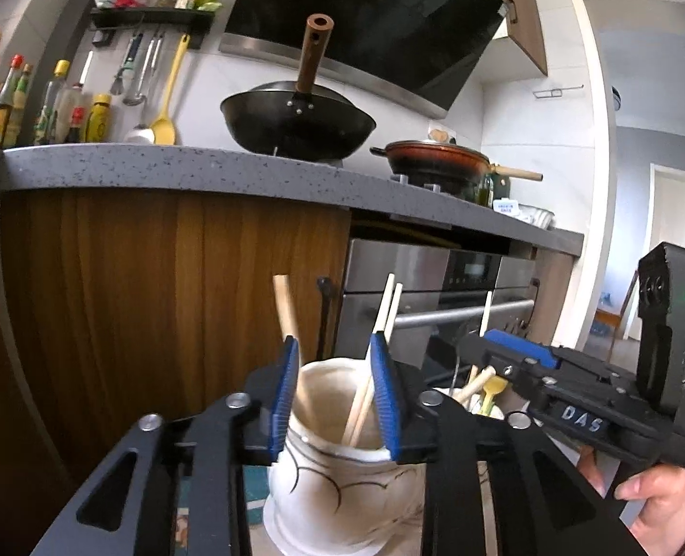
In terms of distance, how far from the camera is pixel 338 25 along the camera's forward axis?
0.666 m

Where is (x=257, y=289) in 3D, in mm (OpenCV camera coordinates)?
(-102, 14, 347)

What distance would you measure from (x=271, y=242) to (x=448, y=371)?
48.7 cm

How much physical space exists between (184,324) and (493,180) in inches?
44.91

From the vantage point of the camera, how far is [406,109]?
40.06 inches

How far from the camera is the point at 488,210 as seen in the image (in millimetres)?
481

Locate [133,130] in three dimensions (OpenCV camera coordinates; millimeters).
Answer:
(-569, -400, 588)

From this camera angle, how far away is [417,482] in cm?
13.2

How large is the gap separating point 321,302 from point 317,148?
35.0 centimetres

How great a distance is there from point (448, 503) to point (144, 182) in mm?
310

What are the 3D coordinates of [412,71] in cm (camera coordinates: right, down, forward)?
(25.6, -73.7, 85.5)

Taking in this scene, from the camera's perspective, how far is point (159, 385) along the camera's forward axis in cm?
31.1

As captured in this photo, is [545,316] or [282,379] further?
[545,316]

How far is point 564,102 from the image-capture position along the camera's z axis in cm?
83.2

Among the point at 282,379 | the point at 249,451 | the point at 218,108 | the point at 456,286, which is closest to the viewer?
the point at 249,451

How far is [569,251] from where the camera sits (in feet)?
2.596

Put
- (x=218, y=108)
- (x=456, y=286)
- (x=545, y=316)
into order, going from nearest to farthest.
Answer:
1. (x=456, y=286)
2. (x=218, y=108)
3. (x=545, y=316)

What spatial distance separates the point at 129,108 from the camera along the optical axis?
0.560 meters

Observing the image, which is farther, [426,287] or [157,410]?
[426,287]

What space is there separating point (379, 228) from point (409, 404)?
1.287 ft

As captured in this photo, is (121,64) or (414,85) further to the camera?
(414,85)

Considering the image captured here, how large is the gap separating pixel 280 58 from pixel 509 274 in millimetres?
888

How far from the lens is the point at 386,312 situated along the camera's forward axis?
18.4 cm
